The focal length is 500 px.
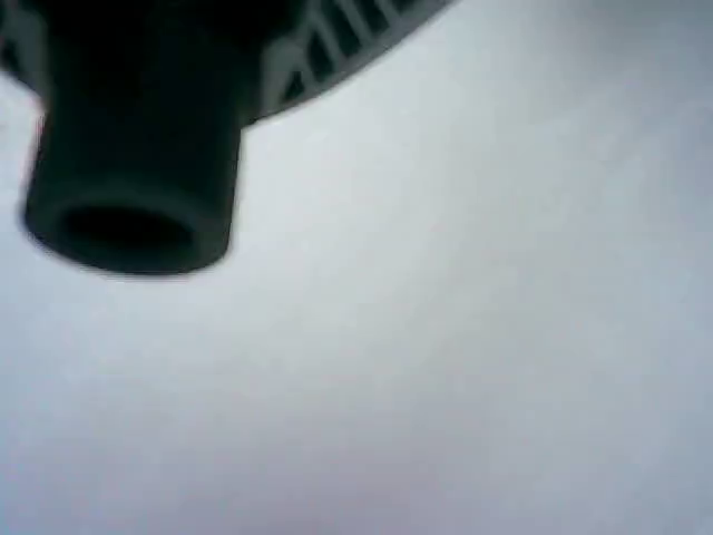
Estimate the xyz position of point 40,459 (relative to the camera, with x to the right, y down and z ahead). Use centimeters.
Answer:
(-15.3, 9.0, 23.5)

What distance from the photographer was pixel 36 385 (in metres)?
0.234

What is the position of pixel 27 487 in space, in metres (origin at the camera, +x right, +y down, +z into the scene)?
(-0.160, 0.103, 0.233)

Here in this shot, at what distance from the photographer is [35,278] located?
23.6cm

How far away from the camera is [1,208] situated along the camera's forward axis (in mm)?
234

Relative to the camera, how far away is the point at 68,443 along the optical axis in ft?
0.777

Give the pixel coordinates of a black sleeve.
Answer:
[134, 188]

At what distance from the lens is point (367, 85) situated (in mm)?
262

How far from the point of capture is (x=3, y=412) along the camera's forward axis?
0.759 ft

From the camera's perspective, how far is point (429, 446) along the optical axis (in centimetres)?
26.7

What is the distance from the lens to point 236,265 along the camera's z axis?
0.825ft
